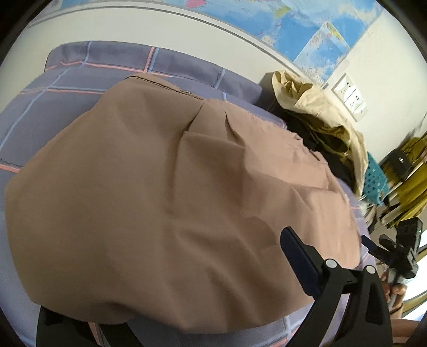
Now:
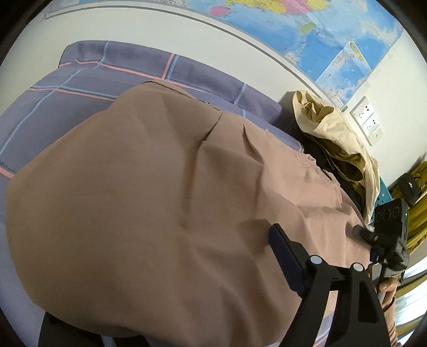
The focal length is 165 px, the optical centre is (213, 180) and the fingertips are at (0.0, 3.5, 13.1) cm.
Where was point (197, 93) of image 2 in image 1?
[178, 82]
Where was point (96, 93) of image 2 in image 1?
[84, 88]
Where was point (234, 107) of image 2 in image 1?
[215, 91]
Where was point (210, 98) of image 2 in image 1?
[191, 85]
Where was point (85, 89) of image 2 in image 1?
[74, 86]
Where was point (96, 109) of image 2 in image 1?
[85, 103]
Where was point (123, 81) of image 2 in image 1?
[109, 76]
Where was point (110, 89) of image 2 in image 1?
[97, 84]
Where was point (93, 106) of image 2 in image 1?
[83, 101]
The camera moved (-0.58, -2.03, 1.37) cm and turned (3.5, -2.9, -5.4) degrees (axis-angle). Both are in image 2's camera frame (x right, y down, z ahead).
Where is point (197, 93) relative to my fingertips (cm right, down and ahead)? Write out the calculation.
Match in image 1: (178, 82)
Lens distortion: too large to triangulate
Depth ~ 27.7 cm
Right of the camera ~ -3.0 cm
Down from the camera ~ -16.3 cm
From the fingertips = (right, down, depth) - fingertips = (-3.0, -16.3, 27.7) - (0.0, 3.5, 13.1) = (-3.0, -19.8, 14.6) cm
Between the fingers? no
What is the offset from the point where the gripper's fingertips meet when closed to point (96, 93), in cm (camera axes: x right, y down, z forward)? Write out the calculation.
Match in image 1: (84, 88)
Lens distortion: too large to triangulate
Depth ~ 16.6 cm
Right of the camera ~ -16.7 cm
Down from the camera ~ -12.6 cm
From the fingertips = (right, down, depth) - fingertips = (-16.7, -12.6, 16.6) - (0.0, 3.5, 13.1) = (-16.7, -16.1, 3.5) cm
Between the fingers? no
